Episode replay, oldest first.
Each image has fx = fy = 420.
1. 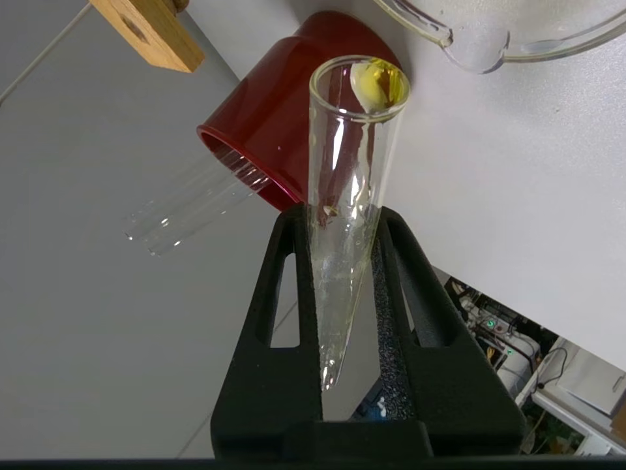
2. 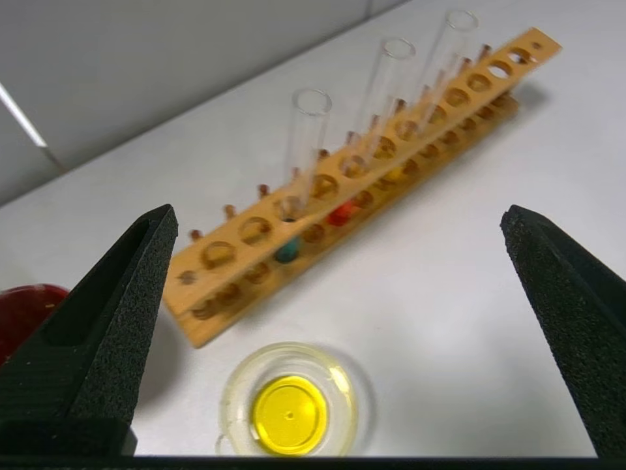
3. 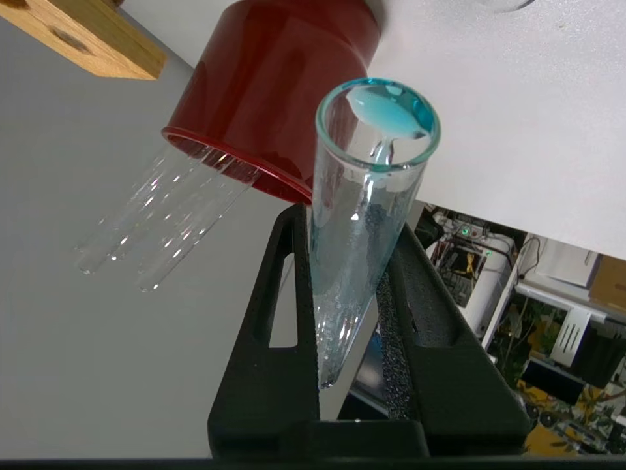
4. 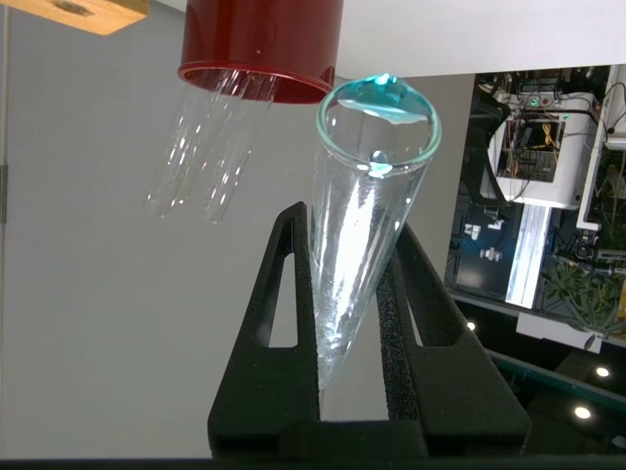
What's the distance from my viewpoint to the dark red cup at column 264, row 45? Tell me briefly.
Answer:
Looks like 185 millimeters.
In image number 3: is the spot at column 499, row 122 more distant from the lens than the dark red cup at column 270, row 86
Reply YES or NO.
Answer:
YES
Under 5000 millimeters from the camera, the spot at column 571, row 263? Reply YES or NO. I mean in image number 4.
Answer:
YES
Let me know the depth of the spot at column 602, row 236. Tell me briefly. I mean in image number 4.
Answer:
About 2585 millimeters.
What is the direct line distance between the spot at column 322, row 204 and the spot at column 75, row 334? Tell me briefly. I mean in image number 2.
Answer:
Somewhere around 233 millimeters.
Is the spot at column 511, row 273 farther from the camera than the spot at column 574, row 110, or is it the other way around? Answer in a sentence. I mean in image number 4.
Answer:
The spot at column 511, row 273 is further.
